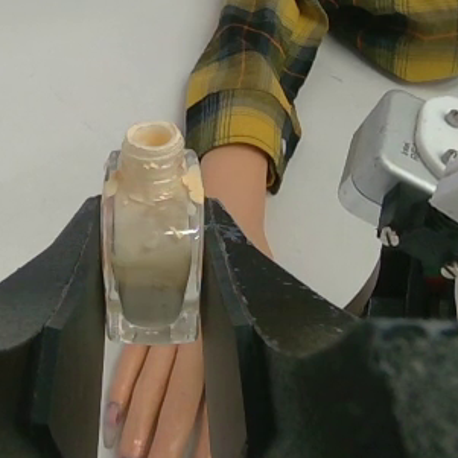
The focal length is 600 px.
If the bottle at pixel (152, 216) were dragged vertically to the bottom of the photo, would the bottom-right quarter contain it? No
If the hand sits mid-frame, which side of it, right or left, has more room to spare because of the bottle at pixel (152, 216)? Right
